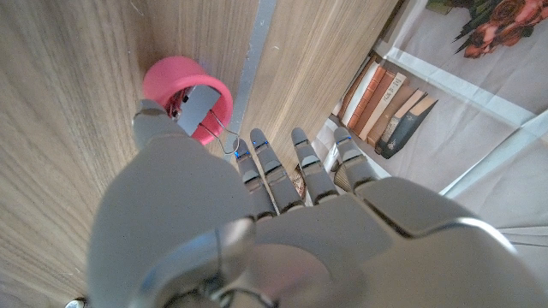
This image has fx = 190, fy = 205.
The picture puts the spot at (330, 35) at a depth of 10.2 inches.
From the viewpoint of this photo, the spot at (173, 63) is 5.8 inches away.
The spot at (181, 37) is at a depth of 5.9 inches.
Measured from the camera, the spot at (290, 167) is 21.4 inches away.
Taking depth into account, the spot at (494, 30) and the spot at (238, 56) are 12.1 inches apart.
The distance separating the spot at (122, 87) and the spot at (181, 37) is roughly 2.3 inches.
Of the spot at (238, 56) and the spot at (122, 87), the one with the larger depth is the spot at (238, 56).
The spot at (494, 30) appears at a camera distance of 9.1 inches.
